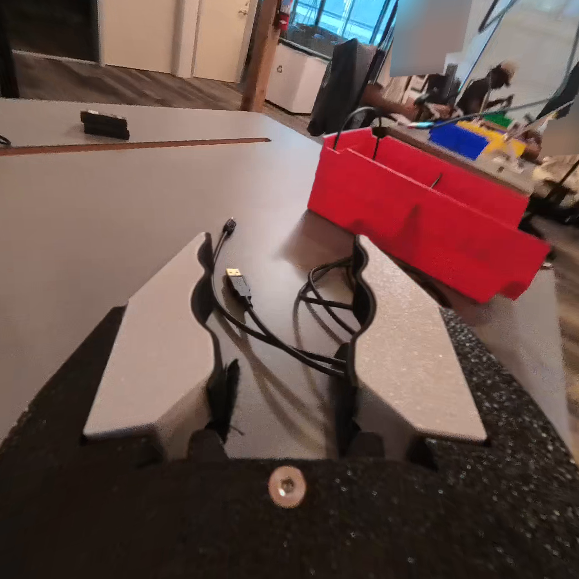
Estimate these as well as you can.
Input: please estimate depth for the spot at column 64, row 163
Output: Roughly 35 cm
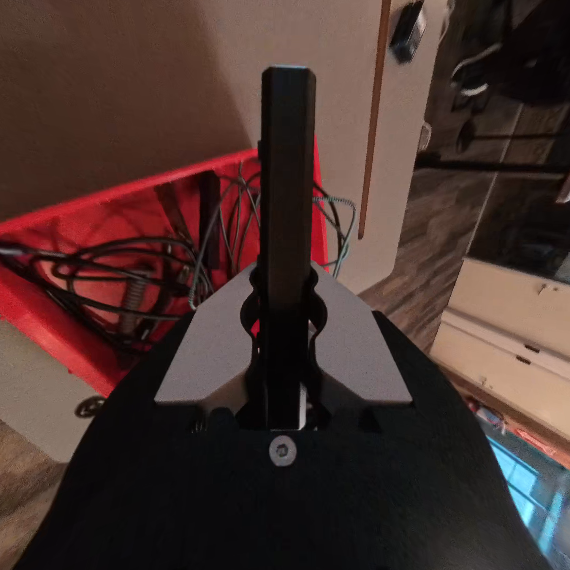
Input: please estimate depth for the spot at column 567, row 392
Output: Roughly 312 cm
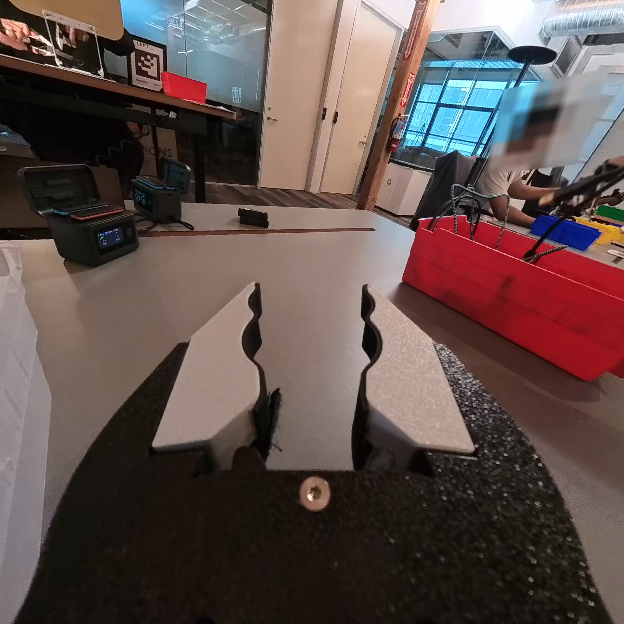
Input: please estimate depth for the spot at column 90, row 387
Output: Roughly 18 cm
